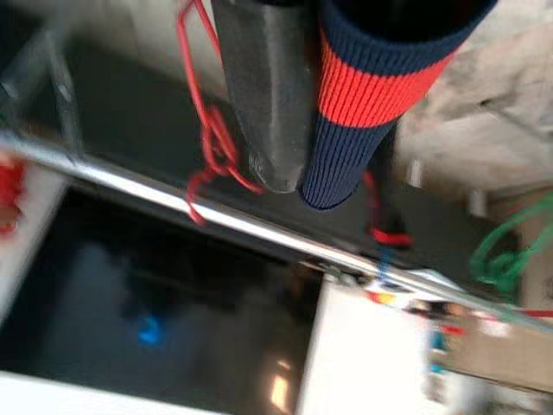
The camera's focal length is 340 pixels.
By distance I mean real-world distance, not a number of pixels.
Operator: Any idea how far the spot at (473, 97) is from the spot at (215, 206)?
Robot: approx 1.064 m
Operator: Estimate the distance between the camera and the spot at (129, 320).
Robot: 1.122 m, roughly.
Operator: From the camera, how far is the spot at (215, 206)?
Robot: It's about 0.490 m away.
